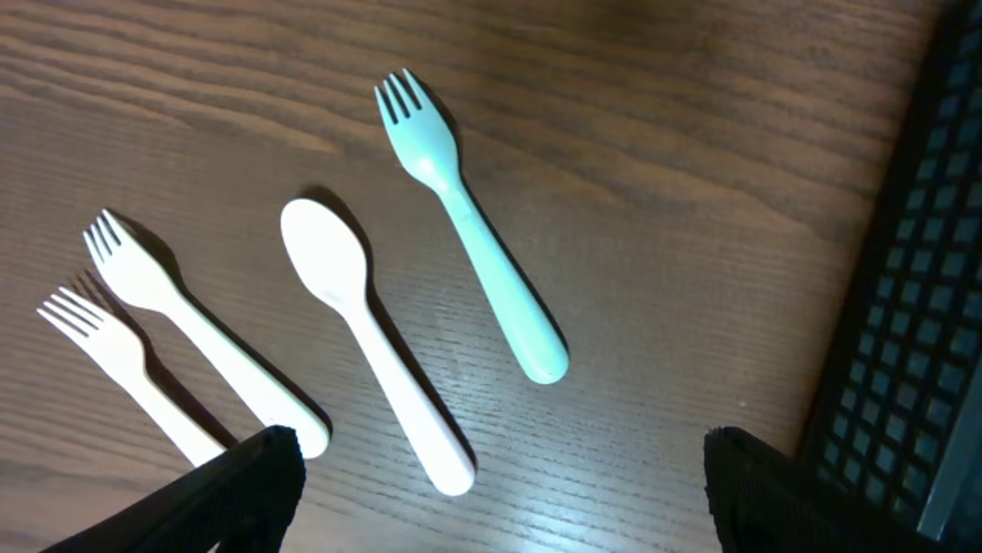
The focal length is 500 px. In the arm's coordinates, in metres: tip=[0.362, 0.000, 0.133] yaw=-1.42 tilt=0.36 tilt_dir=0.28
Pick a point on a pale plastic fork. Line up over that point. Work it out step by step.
Pale plastic fork: at (418, 129)
Spot straight below the gripper: (507, 322)
Gap right in the image ≈ -0.041 m
Gap up in the image ≈ 0.086 m
Image right, in the arm's axes = (cos(yaw), sin(yaw)) = (cos(-1.42), sin(-1.42)) = (0.150, -0.989)
Image up, in the arm's axes = (-sin(yaw), cos(yaw)) = (0.989, 0.150)
Move = gap right · image right + gap up · image up = -0.041 · (0.150, -0.989) + 0.086 · (0.989, 0.150) = (0.079, 0.053) m
New position = tip + move = (0.362, 0.000) + (0.079, 0.053) = (0.441, 0.053) m
Length of the move = √(0.079² + 0.053²) = 0.095 m
Lined up before moving (within 0.02 m)? 0.095 ≥ 0.02, so no
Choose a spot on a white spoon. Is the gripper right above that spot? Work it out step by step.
White spoon: at (322, 243)
Spot straight below the gripper: (507, 322)
Gap right in the image ≈ -0.086 m
Gap up in the image ≈ 0.035 m
Image right, in the arm's axes = (cos(yaw), sin(yaw)) = (cos(-1.42), sin(-1.42)) = (0.150, -0.989)
Image up, in the arm's axes = (-sin(yaw), cos(yaw)) = (0.989, 0.150)
Move = gap right · image right + gap up · image up = -0.086 · (0.150, -0.989) + 0.035 · (0.989, 0.150) = (0.022, 0.090) m
New position = tip + move = (0.362, 0.000) + (0.022, 0.090) = (0.384, 0.090) m
Length of the move = √(0.022² + 0.090²) = 0.093 m
Lined up (within 0.02 m)? 0.093 ≥ 0.02, so no
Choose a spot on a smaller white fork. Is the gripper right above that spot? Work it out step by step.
Smaller white fork: at (94, 329)
Spot straight below the gripper: (507, 322)
Gap right in the image ≈ -0.208 m
Gap up in the image ≈ -0.009 m
Image right, in the arm's axes = (cos(yaw), sin(yaw)) = (cos(-1.42), sin(-1.42)) = (0.150, -0.989)
Image up, in the arm's axes = (-sin(yaw), cos(yaw)) = (0.989, 0.150)
Move = gap right · image right + gap up · image up = -0.208 · (0.150, -0.989) + (-0.009) · (0.989, 0.150) = (-0.040, 0.204) m
New position = tip + move = (0.362, 0.000) + (-0.040, 0.204) = (0.322, 0.204) m
Length of the move = √((-0.040)² + 0.204²) = 0.208 m
Lined up (within 0.02 m)? 0.208 ≥ 0.02, so no
